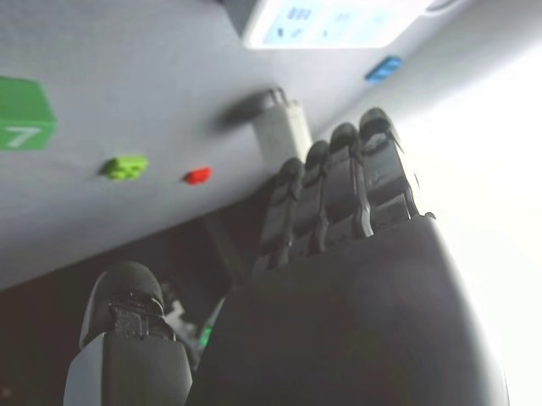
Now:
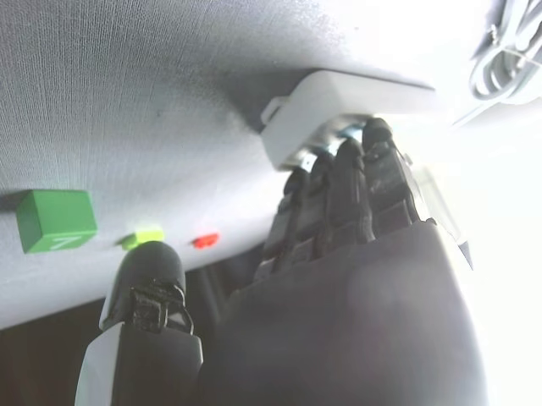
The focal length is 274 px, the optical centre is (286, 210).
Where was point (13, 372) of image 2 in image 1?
[33, 325]
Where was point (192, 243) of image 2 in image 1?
[183, 179]
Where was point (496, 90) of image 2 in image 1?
out of view
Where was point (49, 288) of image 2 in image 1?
[45, 232]
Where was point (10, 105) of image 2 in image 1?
out of view
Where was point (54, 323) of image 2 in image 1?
[64, 277]
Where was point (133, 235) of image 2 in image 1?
[115, 160]
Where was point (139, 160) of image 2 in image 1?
[87, 36]
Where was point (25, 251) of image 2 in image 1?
out of view
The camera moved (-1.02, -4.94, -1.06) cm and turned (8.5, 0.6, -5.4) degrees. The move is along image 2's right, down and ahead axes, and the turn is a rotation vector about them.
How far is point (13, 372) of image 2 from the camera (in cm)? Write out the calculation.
Match in image 1: (33, 325)
Lens distortion: too large to triangulate
Estimated depth: about 45.9 cm
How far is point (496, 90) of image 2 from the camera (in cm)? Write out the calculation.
Match in image 1: out of view, so can't triangulate
Estimated depth: about 23.3 cm
